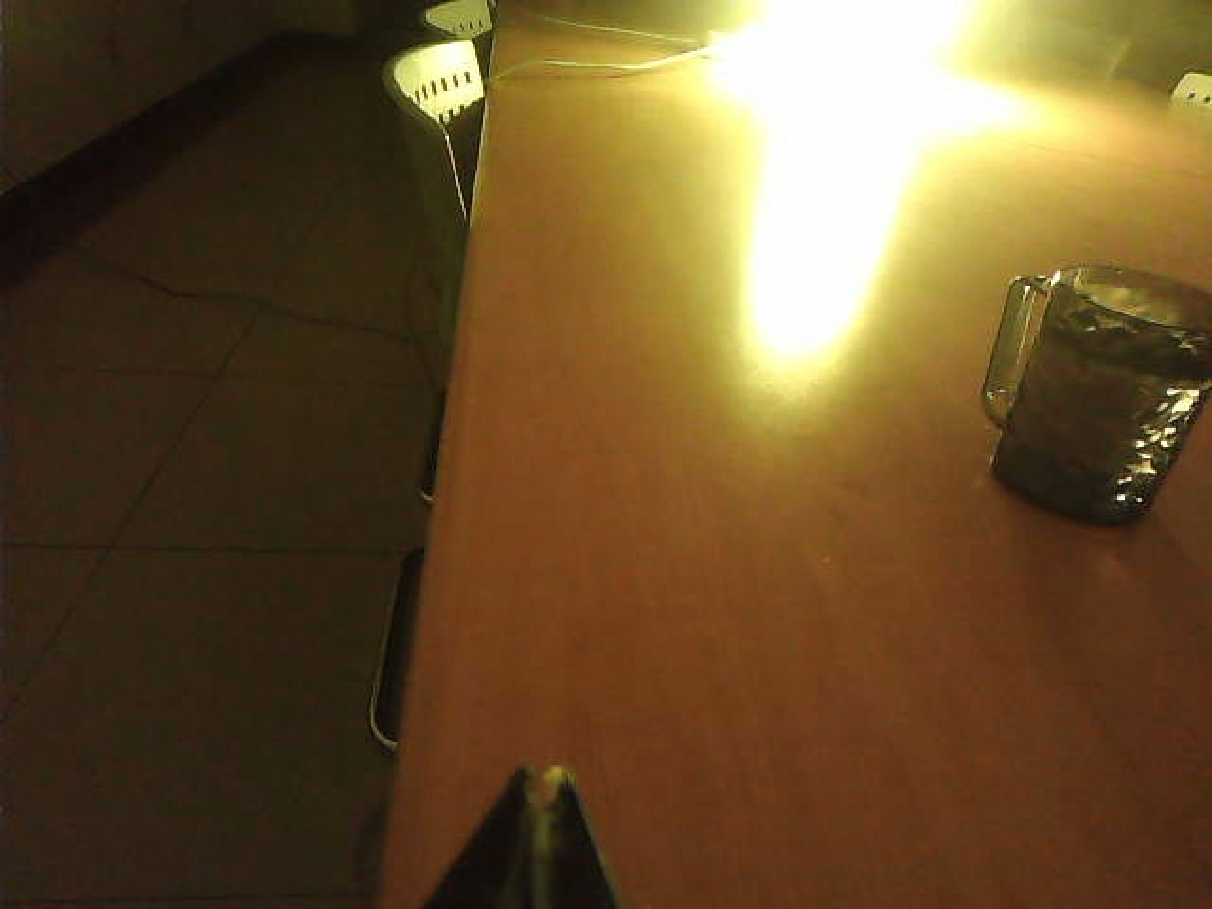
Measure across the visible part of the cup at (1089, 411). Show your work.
True size ≈ 12.4 cm
Endpoints: (1063, 512), (1128, 268)
Apparent size = √((1128 - 1063)² + (512 - 268)²) = 253 px
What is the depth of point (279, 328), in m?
2.206
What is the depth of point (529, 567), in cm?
33.3
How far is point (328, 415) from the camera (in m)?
1.884
